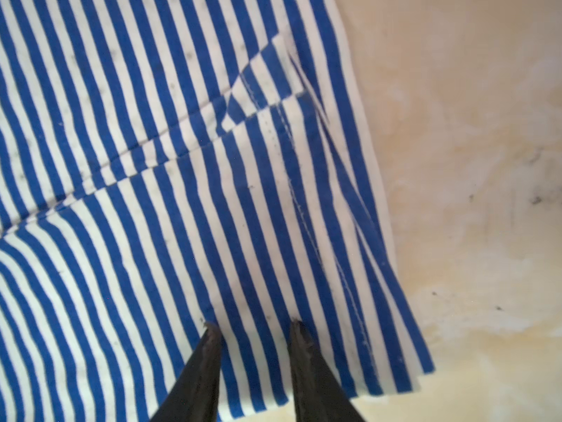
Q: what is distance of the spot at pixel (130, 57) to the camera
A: About 82 millimetres.
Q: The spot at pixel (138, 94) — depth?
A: About 84 millimetres.
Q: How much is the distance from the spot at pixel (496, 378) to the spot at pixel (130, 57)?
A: About 183 millimetres.
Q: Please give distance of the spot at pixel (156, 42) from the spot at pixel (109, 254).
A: About 81 millimetres.
